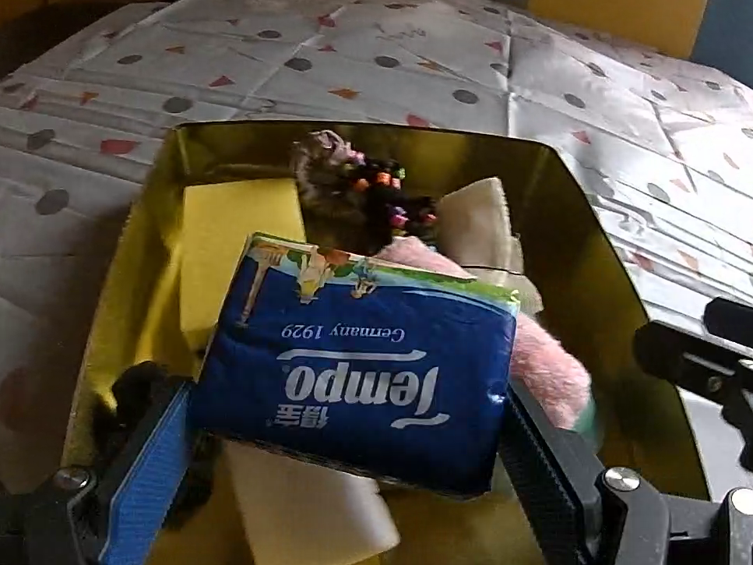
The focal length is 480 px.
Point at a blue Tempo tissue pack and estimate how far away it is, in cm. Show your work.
Position in the image: (348, 361)
Edges: (215, 328), (505, 397)
Span in pixels = √((505 − 215)² + (397 − 328)²) = 298 px
True span ≈ 7.0 cm
Depth = focal length × true span / span in pixels = 480 × 7.0 / 298 = 11.3 cm
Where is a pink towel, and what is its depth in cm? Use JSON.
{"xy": [543, 365], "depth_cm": 18.5}
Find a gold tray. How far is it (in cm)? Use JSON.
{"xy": [461, 549], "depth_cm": 18.6}
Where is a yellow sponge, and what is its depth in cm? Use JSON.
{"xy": [219, 214], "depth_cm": 27.0}
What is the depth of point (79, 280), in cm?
27.0
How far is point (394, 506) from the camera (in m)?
0.199
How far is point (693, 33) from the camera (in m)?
0.746
